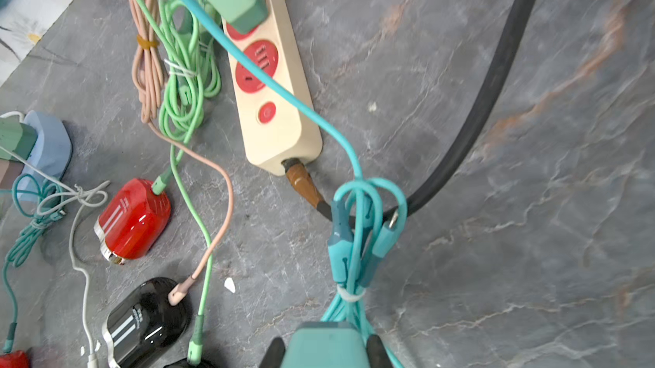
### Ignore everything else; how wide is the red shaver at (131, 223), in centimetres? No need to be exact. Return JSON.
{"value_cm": 5}

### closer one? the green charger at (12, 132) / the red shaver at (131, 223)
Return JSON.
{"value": "red shaver"}

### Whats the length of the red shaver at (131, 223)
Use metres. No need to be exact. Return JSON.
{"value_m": 0.07}

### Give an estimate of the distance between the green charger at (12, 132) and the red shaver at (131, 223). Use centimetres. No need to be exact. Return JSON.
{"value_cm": 24}

